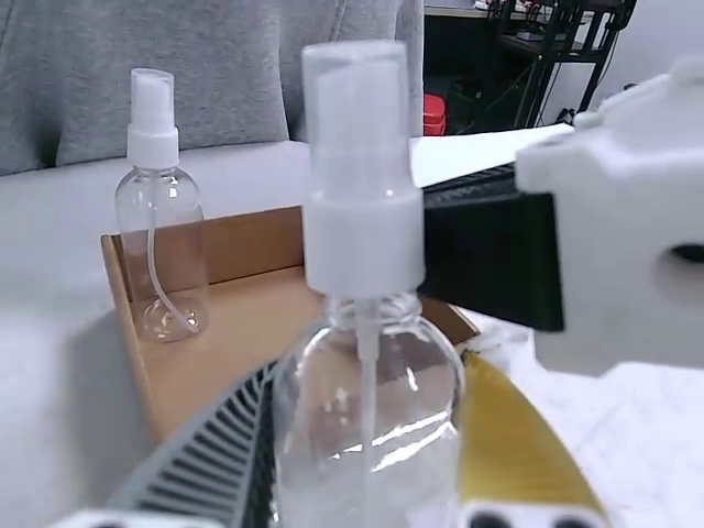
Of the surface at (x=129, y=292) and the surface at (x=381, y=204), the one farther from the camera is the surface at (x=129, y=292).
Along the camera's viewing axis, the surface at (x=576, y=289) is 3.1 inches out.
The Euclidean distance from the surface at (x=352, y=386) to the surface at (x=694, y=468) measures 9.5 inches.
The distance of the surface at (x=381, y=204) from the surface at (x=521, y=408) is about 2.3 inches.
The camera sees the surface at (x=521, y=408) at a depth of 4.6 inches.
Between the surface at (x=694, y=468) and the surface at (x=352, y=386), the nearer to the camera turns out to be the surface at (x=352, y=386).
